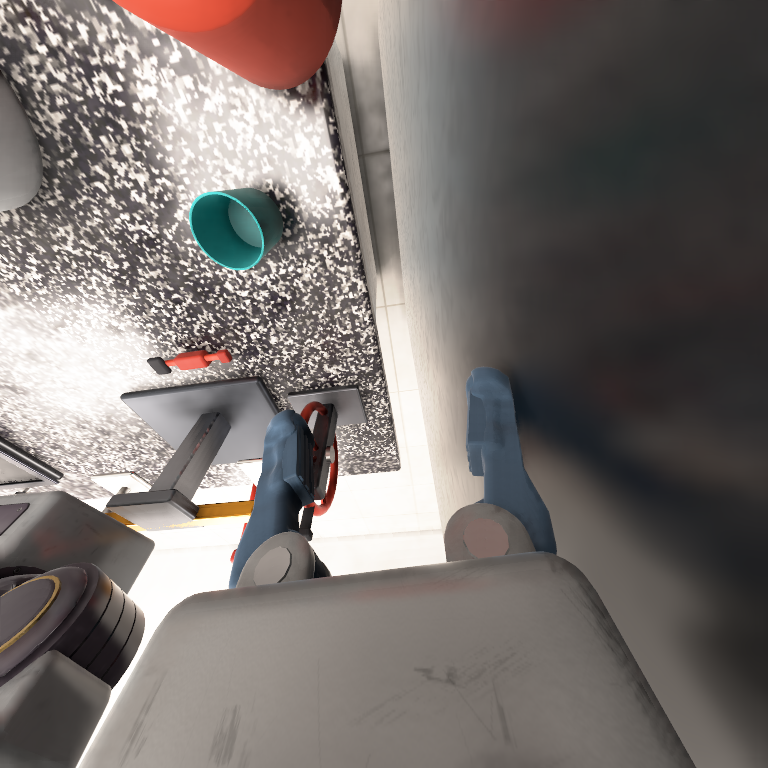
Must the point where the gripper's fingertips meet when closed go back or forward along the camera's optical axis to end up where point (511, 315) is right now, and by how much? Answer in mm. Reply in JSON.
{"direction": "back", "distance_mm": 27}

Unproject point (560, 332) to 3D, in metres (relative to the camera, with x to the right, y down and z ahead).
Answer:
(0.044, -0.013, 0.068)

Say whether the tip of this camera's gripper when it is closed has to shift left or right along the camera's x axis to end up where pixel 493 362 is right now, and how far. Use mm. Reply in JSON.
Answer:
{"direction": "right", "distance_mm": 49}

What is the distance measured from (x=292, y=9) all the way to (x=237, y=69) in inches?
2.85

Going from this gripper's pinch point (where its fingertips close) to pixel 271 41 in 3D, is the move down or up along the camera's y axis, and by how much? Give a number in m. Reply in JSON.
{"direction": "up", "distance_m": 0.233}

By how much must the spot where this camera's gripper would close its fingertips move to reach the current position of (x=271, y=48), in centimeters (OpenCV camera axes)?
(-7.6, -23.7, 5.8)

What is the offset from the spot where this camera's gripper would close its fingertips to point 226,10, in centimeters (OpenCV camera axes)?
(-8.0, -19.9, 1.3)

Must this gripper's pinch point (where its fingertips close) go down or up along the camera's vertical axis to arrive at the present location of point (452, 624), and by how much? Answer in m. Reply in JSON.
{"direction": "down", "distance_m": 0.021}

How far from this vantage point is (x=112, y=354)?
46.1 centimetres

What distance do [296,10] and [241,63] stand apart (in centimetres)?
5.2

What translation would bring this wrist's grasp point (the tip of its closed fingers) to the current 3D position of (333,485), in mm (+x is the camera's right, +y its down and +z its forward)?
(-93, 176, 372)

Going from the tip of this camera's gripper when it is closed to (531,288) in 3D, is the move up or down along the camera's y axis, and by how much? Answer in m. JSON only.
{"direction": "up", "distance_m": 0.039}

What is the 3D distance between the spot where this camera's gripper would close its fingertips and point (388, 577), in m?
0.082

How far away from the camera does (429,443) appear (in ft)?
2.298

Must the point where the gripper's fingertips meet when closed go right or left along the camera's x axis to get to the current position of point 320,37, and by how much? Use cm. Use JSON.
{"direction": "left", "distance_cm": 5.2}

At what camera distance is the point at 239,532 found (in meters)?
3.183

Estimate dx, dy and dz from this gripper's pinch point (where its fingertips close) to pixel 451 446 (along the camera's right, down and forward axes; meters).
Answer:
(0.073, 0.057, 0.169)

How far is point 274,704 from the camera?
0.034m

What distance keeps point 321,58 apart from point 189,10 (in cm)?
16.4

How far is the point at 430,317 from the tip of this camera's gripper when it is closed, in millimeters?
247
